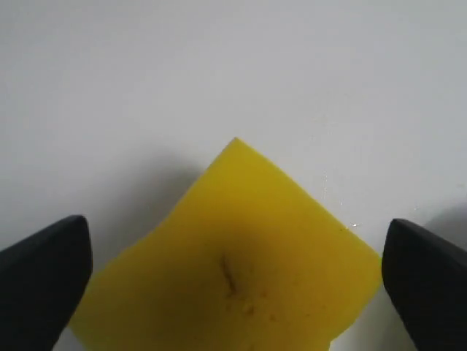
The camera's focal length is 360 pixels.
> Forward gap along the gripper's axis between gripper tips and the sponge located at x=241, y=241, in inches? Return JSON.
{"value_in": 1.6}
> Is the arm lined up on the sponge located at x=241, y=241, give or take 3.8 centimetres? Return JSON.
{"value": true}
